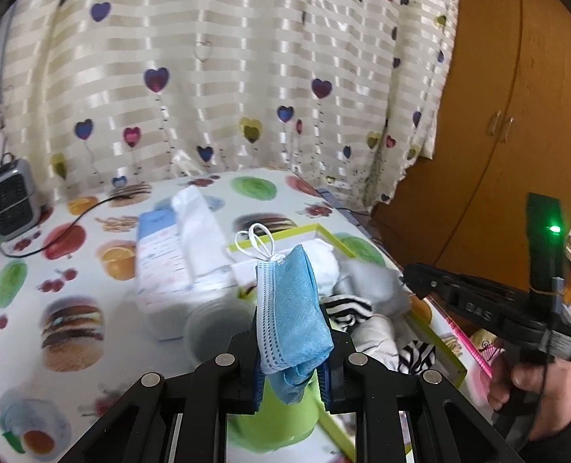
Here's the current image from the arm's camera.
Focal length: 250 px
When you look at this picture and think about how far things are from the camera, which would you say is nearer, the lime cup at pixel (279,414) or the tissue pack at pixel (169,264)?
the lime cup
